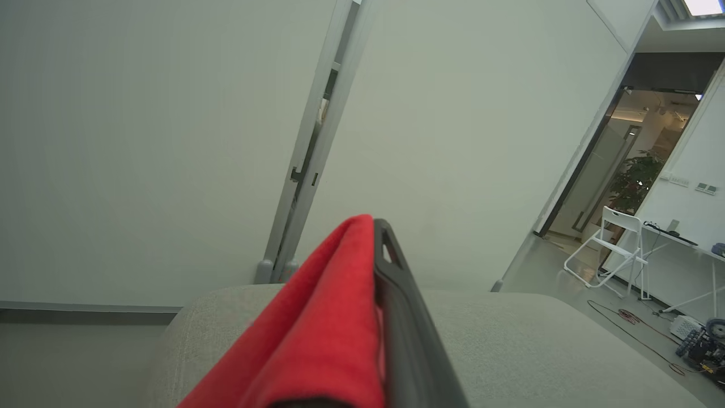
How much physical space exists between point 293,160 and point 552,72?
85.9 cm

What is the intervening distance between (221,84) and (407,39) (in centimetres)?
43.0

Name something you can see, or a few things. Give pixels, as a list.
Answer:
- red fabric [334, 328]

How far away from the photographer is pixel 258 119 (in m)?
0.607

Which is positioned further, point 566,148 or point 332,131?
point 566,148

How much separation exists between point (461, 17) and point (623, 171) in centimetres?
451.9

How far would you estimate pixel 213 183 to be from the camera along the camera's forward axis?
0.623 metres

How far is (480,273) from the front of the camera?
3.812ft

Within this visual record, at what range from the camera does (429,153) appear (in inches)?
31.99

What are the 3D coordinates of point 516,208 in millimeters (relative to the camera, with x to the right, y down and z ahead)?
(605, 23, 1078)

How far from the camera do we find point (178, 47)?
1.626 feet

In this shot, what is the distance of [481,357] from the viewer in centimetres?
45.9

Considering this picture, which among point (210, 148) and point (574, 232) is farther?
point (574, 232)

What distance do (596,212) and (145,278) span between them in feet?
16.809

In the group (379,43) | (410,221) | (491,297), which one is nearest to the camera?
(379,43)

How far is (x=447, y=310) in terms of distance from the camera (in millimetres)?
569

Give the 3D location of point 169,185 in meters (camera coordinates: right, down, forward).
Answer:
(-0.414, -0.039, 0.587)

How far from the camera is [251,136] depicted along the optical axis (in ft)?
2.021
